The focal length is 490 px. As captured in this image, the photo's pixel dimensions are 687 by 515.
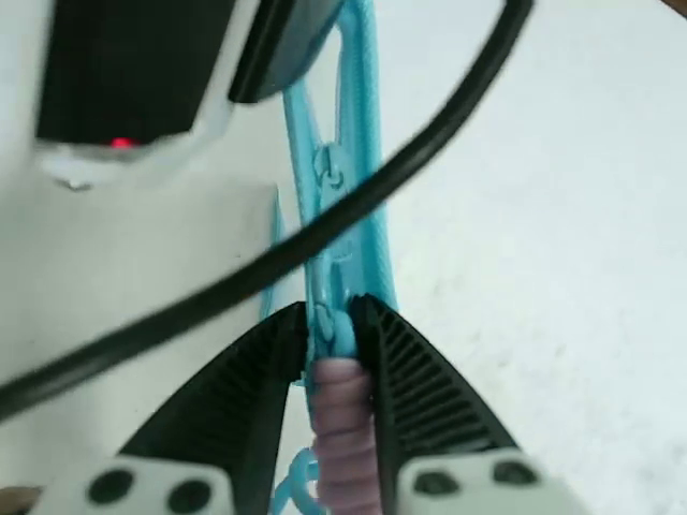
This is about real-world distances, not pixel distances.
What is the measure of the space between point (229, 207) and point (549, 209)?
0.632 feet

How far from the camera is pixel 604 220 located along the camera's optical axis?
0.957 ft

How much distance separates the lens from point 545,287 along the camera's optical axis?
29.1 cm

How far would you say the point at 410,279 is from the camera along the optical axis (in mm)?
295

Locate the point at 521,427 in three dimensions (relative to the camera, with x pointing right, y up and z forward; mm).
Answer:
(108, -104, 287)

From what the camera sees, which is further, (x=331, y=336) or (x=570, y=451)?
(x=570, y=451)

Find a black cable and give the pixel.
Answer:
(354, 209)

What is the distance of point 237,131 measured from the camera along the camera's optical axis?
0.986 feet

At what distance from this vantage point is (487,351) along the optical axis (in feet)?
0.952

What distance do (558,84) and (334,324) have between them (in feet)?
0.810

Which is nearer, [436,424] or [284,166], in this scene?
[436,424]

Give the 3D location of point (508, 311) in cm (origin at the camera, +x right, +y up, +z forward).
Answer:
(10.2, -3.7, 29.2)

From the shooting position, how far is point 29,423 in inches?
11.53

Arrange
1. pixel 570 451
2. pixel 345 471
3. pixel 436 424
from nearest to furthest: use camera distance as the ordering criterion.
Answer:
1. pixel 436 424
2. pixel 345 471
3. pixel 570 451

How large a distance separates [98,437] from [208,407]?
0.243 meters

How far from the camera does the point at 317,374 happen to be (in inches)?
4.96

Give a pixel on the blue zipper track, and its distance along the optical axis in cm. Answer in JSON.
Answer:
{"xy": [346, 162], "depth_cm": 13.7}

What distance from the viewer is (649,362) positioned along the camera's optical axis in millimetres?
286

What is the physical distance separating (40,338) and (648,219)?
0.371m
